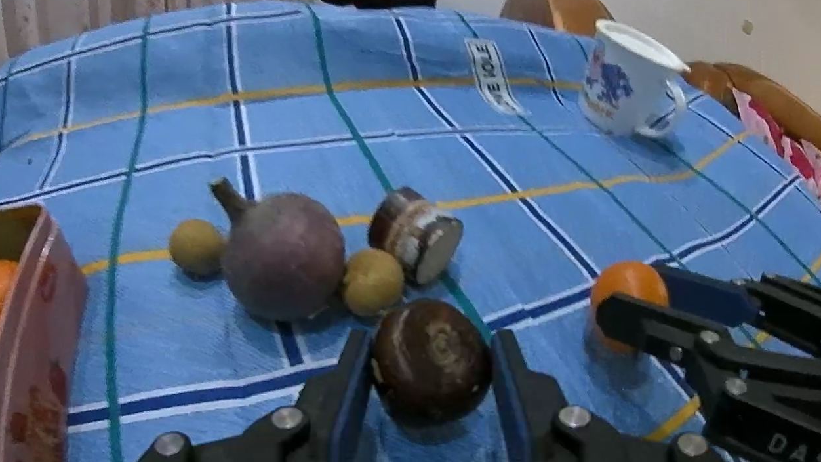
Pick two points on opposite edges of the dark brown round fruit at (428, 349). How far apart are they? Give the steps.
True size: about 3.8 cm
Endpoints: (421, 298), (440, 422)
Size in the image = sqrt((440 - 421)^2 + (422 - 298)^2) = 125 px
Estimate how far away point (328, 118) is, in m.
0.28
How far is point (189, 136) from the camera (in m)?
0.23
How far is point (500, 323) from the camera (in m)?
0.17
